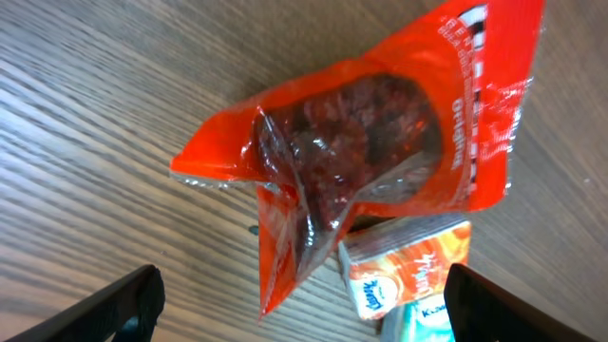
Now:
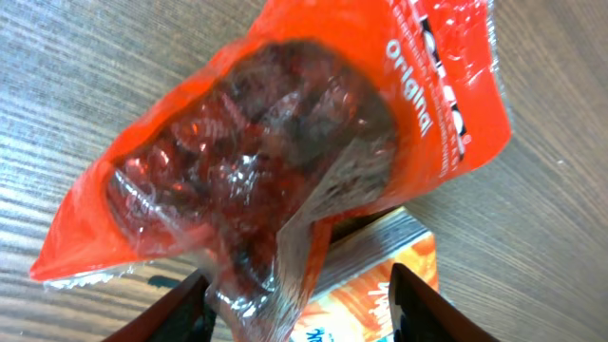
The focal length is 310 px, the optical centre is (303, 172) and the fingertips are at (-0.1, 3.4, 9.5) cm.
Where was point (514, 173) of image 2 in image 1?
[543, 185]
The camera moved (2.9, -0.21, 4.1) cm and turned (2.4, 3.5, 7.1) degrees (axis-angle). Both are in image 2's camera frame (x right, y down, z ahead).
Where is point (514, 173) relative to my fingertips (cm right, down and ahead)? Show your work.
Same point in image 1: (543, 185)
Lens distortion: small
With the camera's turn undone = (543, 185) rotated by (-2.4, -3.5, -7.1) degrees = (515, 170)
Parallax in y = 170 − 173 = -3 px, too small to triangulate
Estimated depth ≈ 18.1 cm
Right of the camera ≈ 12.5 cm
Down from the camera ≈ 0.1 cm
From the fingertips = (right, down, depth) − fingertips = (12.5, 0.1, 18.1) − (-0.1, 3.4, 9.5) = (12.6, -3.3, 8.6) cm
Between the fingers? no
